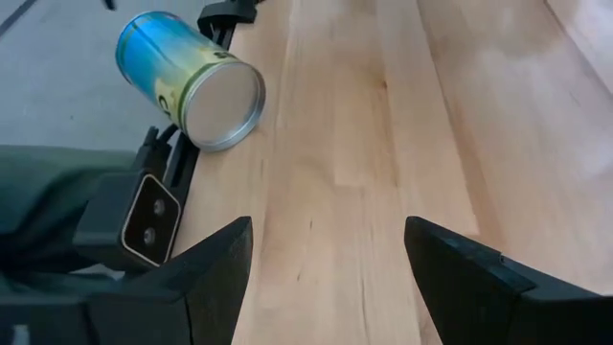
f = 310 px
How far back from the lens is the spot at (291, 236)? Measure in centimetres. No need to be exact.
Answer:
~20 centimetres
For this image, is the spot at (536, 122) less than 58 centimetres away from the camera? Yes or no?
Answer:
yes
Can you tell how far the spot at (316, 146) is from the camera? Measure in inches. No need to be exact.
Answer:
~9 inches
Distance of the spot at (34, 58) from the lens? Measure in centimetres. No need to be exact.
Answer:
~164 centimetres
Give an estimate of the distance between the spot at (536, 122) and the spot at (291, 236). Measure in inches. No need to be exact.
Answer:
~8 inches
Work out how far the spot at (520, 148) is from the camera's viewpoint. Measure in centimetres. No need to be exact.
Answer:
~23 centimetres
